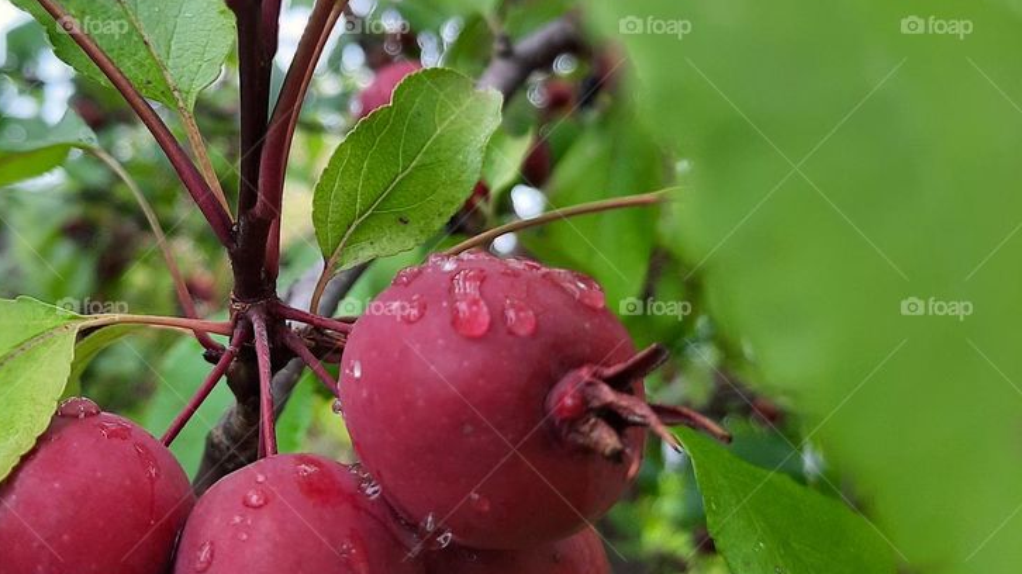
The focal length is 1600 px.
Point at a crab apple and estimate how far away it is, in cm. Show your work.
Pixel: (496, 398)
Edges: (348, 338), (713, 428)
Span in pixels = sqrt((713 - 348)**2 + (428 - 338)**2) = 376 px
Physical span ~ 3.2 cm
Depth = focal length * physical span / span in pixels = 1600 * 3.2 / 376 = 13.6 cm
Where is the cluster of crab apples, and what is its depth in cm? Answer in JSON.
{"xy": [328, 542], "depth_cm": 13.8}
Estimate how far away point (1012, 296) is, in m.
0.08
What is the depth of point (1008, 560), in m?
0.08
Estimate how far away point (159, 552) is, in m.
0.15
